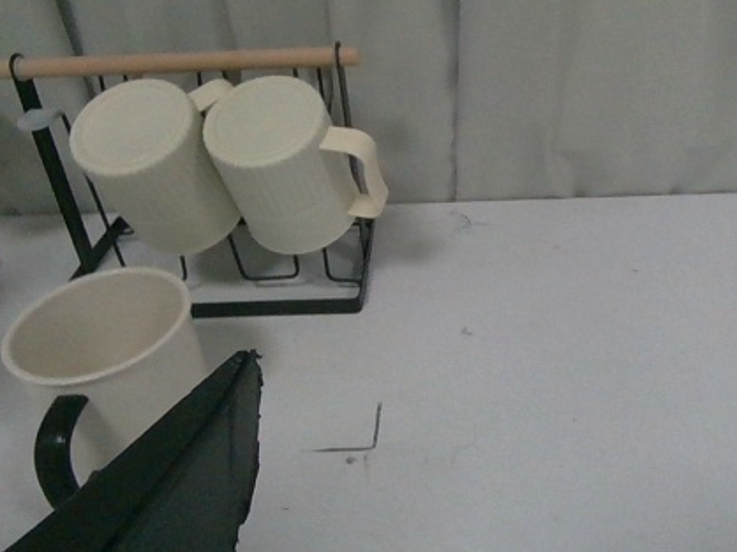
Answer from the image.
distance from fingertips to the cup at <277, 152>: 13 in
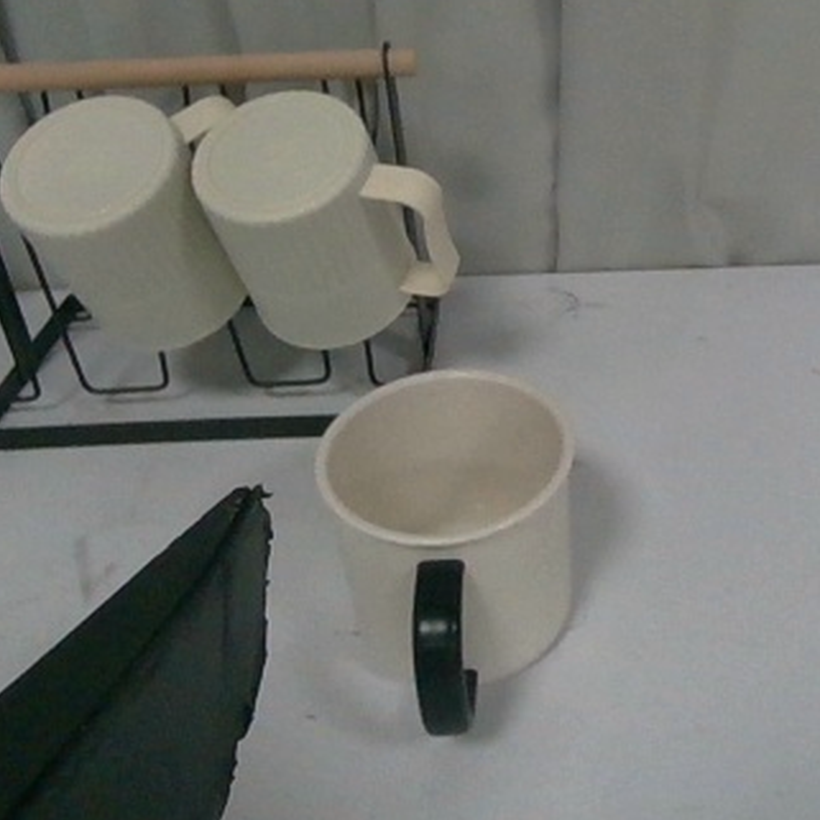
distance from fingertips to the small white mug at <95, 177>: 15 in
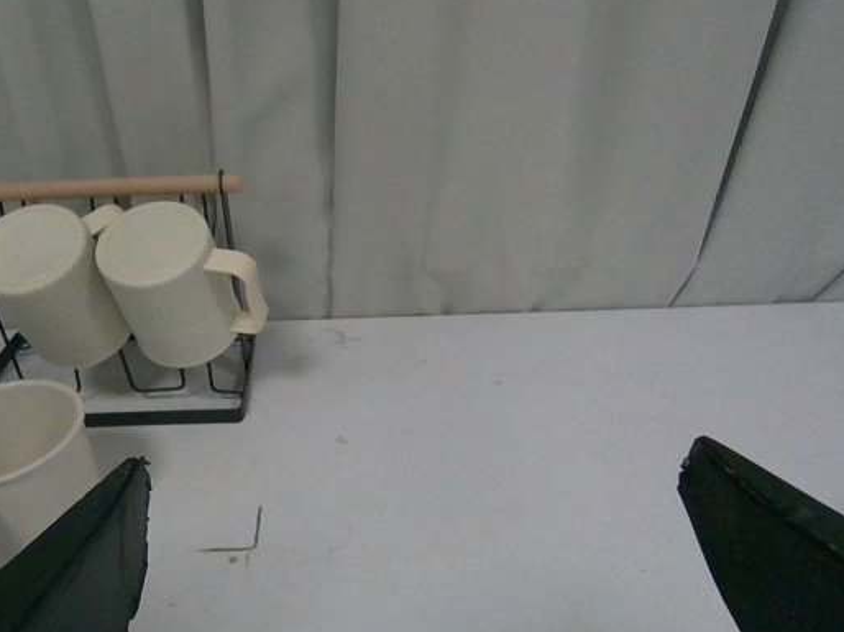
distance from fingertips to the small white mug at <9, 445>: 15 in
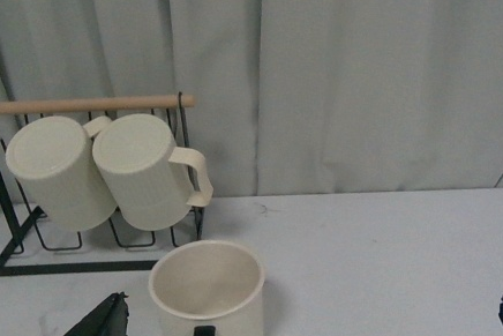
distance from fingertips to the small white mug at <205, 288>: 14 in
